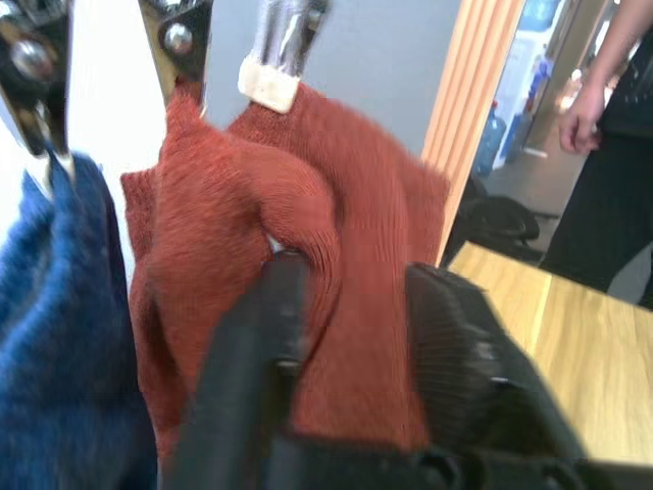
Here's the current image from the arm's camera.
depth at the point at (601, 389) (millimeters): 303
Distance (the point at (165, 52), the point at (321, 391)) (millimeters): 91
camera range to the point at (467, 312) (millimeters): 78
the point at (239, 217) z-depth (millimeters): 94
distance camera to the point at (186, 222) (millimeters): 91
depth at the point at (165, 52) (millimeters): 98
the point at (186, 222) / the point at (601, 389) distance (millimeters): 346
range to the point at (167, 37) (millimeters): 99
